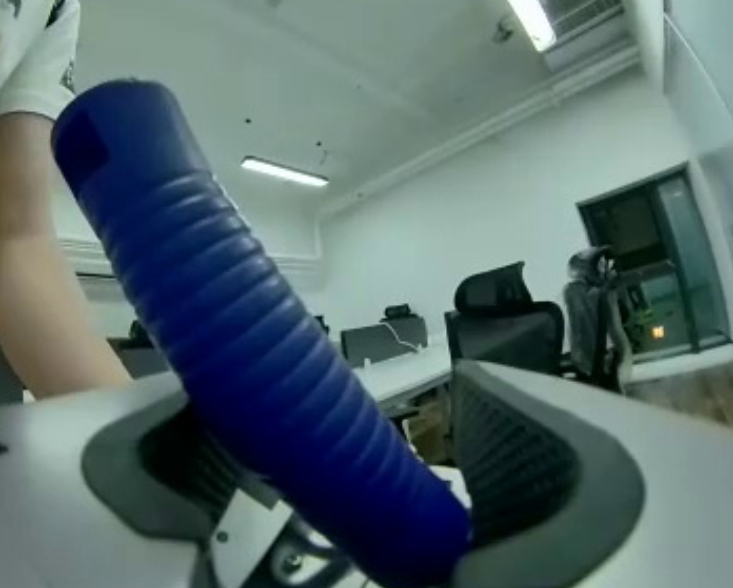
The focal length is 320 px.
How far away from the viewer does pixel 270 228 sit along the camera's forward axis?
5.01m

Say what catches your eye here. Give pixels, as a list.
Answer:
- blue grip (253, 353)

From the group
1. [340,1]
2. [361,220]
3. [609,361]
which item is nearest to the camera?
[609,361]

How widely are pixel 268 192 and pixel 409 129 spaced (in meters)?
2.58

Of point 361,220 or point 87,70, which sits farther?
point 361,220

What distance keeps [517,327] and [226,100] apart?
357.7cm

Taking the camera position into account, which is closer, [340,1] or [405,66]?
[340,1]

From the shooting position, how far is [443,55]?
2720 millimetres

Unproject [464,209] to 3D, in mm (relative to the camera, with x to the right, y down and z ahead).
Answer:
(1228, -1007, 3766)

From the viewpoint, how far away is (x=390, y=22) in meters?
2.26

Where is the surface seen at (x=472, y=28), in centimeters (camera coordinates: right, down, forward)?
(112.4, -257.4, 237.9)

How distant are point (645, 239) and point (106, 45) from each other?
18.713 feet

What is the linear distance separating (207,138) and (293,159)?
127.7 cm

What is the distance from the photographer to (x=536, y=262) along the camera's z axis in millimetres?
3282

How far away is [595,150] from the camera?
268.3cm

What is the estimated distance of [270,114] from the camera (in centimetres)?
328.3

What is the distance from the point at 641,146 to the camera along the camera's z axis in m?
2.37

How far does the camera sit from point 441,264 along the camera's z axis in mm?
4056
